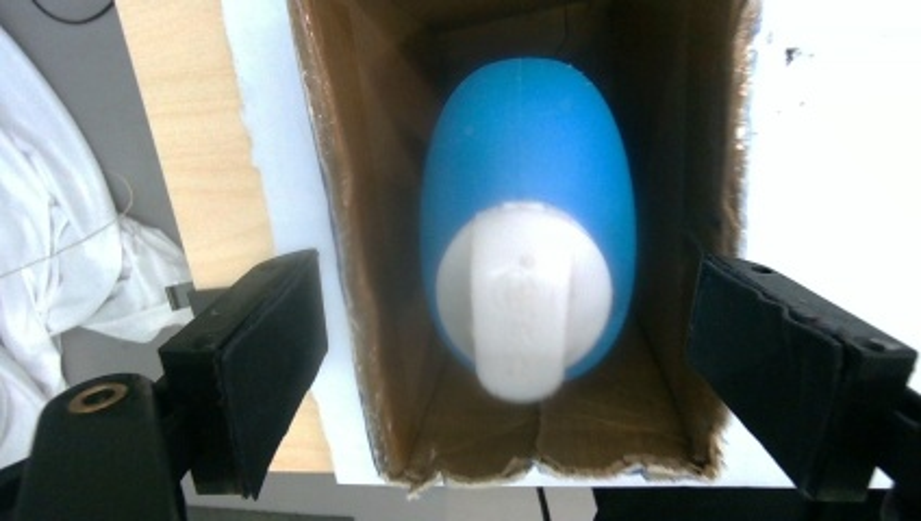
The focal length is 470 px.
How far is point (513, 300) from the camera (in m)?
0.067
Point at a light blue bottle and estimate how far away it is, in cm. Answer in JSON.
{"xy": [528, 215], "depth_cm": 7.0}
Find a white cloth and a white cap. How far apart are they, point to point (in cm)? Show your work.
White cloth: at (90, 265), depth ≈ 107.1 cm
White cap: at (522, 287), depth ≈ 6.7 cm
Offset across the image ≈ 85.9 cm
Depth offset = 107.1 - 6.7 = 100.4 cm
Distance = √(offset across the image² + depth offset²) = √(85.9² + 100.4²) = 132.1 cm
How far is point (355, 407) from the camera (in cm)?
33.3
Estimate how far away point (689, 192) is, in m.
0.126
